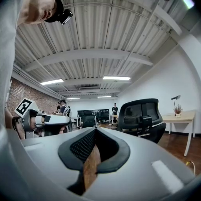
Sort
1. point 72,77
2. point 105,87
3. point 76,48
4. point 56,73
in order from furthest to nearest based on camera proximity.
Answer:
point 105,87 > point 72,77 > point 56,73 > point 76,48

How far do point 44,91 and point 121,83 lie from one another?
5.08 m

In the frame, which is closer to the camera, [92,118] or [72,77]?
[92,118]

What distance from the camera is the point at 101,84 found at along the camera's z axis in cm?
395.4

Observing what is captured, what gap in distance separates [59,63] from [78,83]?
134.4cm

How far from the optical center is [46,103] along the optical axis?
9.657 feet

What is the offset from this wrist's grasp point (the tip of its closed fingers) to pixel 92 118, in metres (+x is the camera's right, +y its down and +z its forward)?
(-0.280, 0.599, 2.023)

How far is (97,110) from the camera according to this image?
4714mm

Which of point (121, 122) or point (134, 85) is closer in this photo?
point (121, 122)

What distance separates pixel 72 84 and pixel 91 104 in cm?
233.1

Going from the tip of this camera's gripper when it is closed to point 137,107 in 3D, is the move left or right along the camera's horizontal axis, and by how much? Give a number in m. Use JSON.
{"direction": "right", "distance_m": 0.250}

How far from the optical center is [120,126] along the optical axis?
1.228 ft

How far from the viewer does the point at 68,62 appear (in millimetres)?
1787

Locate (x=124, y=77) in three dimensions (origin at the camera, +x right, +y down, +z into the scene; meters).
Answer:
(0.945, -0.899, 2.170)

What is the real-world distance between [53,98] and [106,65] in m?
4.28

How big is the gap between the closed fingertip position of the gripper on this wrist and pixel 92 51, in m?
1.94

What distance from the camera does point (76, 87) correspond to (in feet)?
12.77

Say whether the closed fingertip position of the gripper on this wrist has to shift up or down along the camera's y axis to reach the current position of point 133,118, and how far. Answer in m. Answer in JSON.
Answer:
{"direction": "down", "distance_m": 0.071}

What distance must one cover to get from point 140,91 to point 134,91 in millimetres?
508

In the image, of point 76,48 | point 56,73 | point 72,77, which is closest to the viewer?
point 76,48

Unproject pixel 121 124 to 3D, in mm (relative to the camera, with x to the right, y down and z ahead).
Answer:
(146, 164, 377)

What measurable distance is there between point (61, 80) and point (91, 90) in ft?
7.27

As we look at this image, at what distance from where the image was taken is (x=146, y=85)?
2.35m

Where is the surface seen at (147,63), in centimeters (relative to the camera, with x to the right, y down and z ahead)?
(178.3, -137.8, 169.7)

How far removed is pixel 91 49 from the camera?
1.39 m

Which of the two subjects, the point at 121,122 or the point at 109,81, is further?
the point at 109,81

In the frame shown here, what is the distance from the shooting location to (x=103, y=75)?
2851mm
